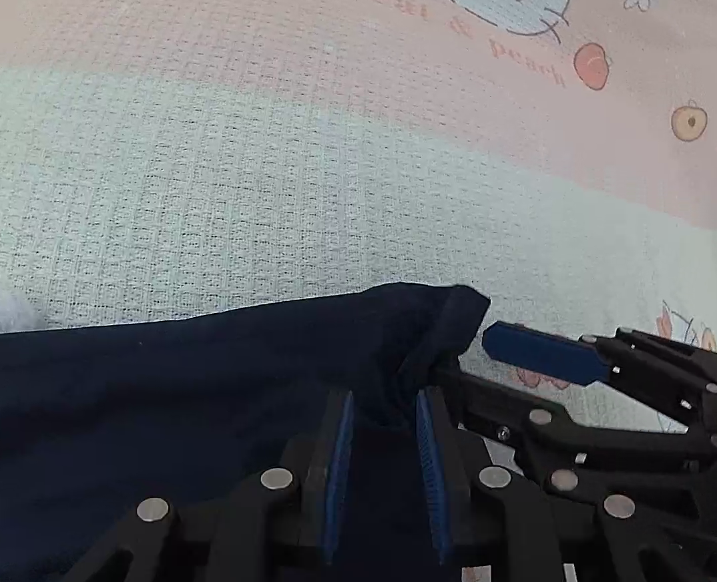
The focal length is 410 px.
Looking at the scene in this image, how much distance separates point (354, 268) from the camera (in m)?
0.19

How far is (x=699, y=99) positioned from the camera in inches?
14.92

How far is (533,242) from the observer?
25.2 centimetres

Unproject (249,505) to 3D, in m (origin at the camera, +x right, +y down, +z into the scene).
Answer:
(-0.021, 0.041, 0.069)

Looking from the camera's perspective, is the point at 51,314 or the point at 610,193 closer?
the point at 51,314

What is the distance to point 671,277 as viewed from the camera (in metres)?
0.35

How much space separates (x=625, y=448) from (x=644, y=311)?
0.28m

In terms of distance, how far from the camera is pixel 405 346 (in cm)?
16.5

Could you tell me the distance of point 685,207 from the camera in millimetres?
437

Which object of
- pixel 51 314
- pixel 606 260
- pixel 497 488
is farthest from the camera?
pixel 606 260

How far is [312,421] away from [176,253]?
0.09 metres

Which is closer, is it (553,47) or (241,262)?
(241,262)

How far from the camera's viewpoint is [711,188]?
1.499 ft

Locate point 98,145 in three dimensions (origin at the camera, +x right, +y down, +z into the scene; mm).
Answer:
(-120, -66, 153)

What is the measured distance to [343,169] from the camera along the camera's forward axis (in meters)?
0.20

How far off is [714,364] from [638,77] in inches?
17.87

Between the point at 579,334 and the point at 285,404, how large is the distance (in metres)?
0.20

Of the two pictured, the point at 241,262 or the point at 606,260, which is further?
the point at 606,260

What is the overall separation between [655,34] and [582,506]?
53.4 centimetres

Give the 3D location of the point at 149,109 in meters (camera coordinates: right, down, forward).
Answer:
(-0.103, -0.088, 0.169)

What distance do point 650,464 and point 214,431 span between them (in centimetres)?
14.2

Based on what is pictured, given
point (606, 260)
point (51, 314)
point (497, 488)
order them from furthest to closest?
point (606, 260), point (51, 314), point (497, 488)

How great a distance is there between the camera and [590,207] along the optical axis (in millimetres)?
301
